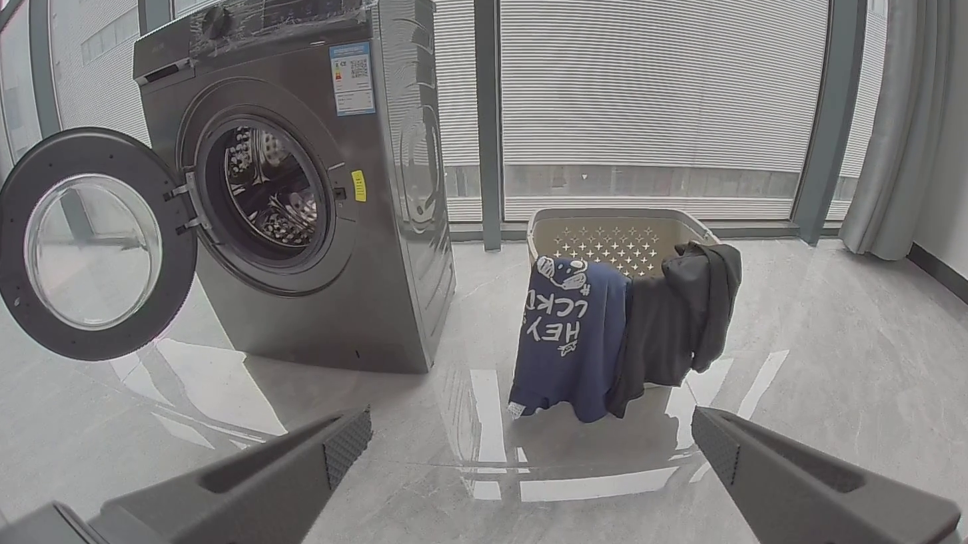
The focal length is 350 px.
in the picture, is the blue garment @ [577, 302] down or up relative to the washing machine @ [315, 168]?
(A) up
(B) down
=> B
In relation to the basket @ [625, 238], is the washing machine @ [315, 168] right or left in the image?
(A) right
(B) left
=> B
Quick one: the blue garment @ [577, 302] wider than 10 centimeters?
(A) Yes
(B) No
=> A
Which way must the washing machine @ [315, 168] move to reach the blue garment @ [577, 302], left or right?
(A) right
(B) left
=> A
does moving the washing machine @ [315, 168] to the basket @ [625, 238] mean bringing it closer to the camera or farther from the camera?
(A) farther
(B) closer
=> A
